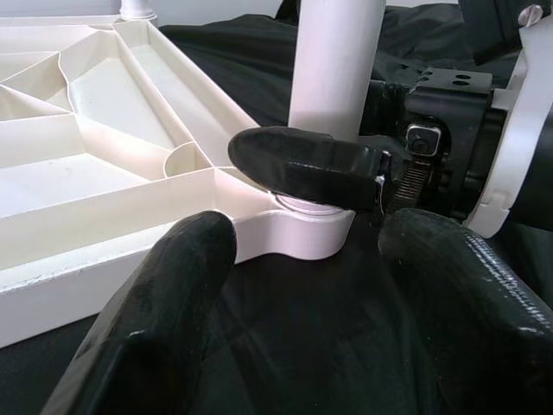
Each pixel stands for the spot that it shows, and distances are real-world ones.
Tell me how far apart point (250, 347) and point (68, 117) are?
123 mm

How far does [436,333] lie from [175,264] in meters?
0.053

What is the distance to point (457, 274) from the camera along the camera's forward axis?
6.5 cm

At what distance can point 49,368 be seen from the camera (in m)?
0.091

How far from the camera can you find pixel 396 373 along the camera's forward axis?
0.104m

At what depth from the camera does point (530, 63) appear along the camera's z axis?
0.097 meters

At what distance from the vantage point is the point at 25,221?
0.102m

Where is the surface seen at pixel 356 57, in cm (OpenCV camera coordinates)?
(2.1, -4.0, 9.3)

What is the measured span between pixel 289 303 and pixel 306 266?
17mm

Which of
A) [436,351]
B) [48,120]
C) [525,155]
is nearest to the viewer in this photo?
[436,351]

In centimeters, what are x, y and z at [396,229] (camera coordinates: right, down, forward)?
(2.9, 0.6, 8.7)

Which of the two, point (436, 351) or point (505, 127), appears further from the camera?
point (505, 127)

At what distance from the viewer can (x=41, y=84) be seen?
7.46 inches

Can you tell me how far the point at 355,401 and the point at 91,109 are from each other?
0.191 meters

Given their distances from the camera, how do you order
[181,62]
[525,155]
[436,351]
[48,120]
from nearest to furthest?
[436,351] < [525,155] < [48,120] < [181,62]

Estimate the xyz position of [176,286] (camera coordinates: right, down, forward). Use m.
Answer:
(-0.018, 0.014, 0.064)

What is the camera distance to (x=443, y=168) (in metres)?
0.117

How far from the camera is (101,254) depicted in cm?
11.8

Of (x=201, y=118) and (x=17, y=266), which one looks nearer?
(x=17, y=266)

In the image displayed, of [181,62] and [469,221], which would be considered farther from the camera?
[181,62]

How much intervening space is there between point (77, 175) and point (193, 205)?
0.188ft

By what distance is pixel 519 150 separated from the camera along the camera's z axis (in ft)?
0.335

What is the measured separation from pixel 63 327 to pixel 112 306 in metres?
0.052
